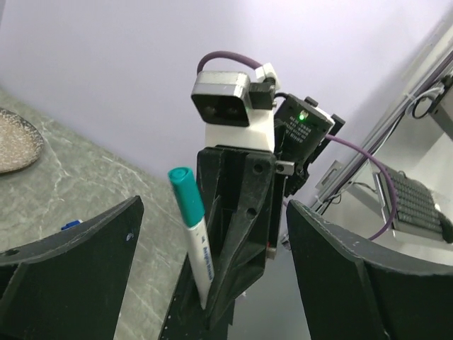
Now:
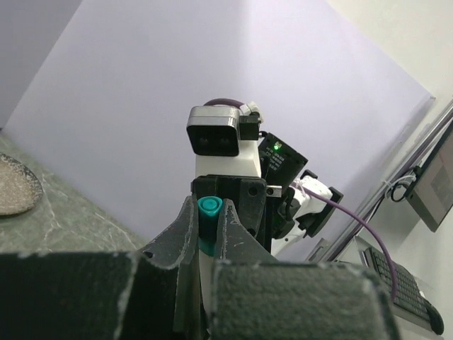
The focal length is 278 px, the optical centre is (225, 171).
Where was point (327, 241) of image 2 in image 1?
[340, 163]
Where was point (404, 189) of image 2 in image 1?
[429, 102]
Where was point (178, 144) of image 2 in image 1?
[174, 74]
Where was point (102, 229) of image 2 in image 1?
[111, 172]
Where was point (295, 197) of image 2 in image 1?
hidden
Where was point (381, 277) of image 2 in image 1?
[394, 199]
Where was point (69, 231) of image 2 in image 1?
[77, 178]
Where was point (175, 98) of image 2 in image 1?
[164, 20]
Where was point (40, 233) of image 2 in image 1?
[49, 184]
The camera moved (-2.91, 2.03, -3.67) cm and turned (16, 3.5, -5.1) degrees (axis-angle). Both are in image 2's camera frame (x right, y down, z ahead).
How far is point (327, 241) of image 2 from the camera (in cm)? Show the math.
Match in image 1: (340, 163)
Lens distortion: small
Corrected for the turn = (340, 163) rotated by (-16, -3.5, 5.1) degrees = (321, 251)
Disparity in y = 251 − 241 = 10 px
Pixels from centre = 251 − 171 = 80 px
Depth = (focal length × move down − pixels from centre × move ahead) ÷ disparity = (278 × 2.03 − 80 × (-3.67)) ÷ 10 = (564.34 − (-293.6)) ÷ 10 = 857.94 ÷ 10 = 85.8 cm
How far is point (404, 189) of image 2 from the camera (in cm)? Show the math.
Match in image 1: (429, 102)
Lens distortion: small
Corrected for the turn = (429, 102) rotated by (-16, -3.5, 5.1) degrees = (402, 199)
Disparity in y = 199 − 189 = 10 px
Pixels from centre = 199 − 171 = 28 px
Depth = (focal length × move down − pixels from centre × move ahead) ÷ disparity = (278 × 2.03 − 28 × (-3.67)) ÷ 10 = (564.34 − (-102.76)) ÷ 10 = 667.1 ÷ 10 = 66.7 cm
